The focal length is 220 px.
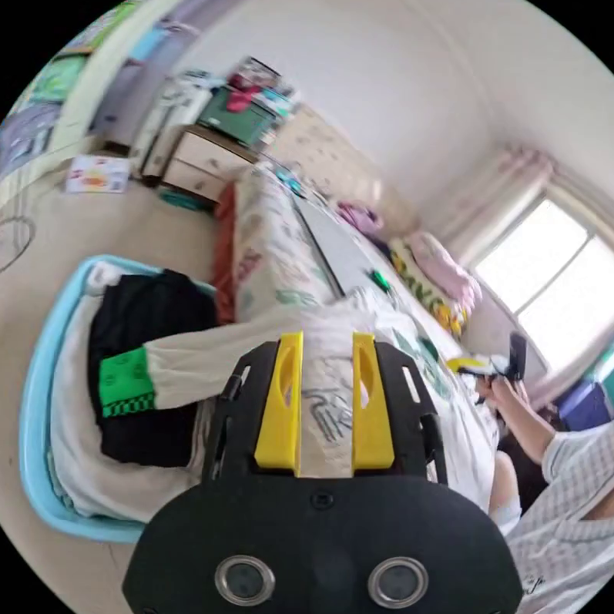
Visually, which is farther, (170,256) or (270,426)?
(170,256)

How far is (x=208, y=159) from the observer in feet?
3.722

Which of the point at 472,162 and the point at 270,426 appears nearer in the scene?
the point at 270,426

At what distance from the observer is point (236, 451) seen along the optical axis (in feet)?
0.193

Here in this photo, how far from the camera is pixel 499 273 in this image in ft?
5.692

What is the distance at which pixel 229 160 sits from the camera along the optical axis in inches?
46.31

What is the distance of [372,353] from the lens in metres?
0.099

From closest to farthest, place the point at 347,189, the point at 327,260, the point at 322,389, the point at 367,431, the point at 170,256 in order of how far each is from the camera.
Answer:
the point at 367,431 < the point at 322,389 < the point at 327,260 < the point at 170,256 < the point at 347,189

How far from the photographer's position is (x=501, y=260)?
174.2cm

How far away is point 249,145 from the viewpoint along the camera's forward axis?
52.85 inches

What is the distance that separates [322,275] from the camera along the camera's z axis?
1.842 feet

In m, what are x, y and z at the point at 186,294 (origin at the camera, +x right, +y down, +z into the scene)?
(-0.288, -0.034, 0.474)

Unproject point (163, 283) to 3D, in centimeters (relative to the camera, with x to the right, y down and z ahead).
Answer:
(-33.4, -6.0, 44.5)

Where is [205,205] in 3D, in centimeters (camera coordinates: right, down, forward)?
(-72.3, -72.2, 136.0)

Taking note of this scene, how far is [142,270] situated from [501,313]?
246.5cm

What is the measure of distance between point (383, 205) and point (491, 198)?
49.93 inches

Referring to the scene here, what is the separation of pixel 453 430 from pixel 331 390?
14.19 inches

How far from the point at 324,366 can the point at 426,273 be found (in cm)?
167.6

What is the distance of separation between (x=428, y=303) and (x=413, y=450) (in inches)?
66.36

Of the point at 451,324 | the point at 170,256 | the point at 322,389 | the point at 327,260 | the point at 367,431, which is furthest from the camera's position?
the point at 451,324

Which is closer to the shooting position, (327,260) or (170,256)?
(327,260)

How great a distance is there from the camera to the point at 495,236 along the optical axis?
1.723 meters

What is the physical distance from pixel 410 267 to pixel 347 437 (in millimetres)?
1777
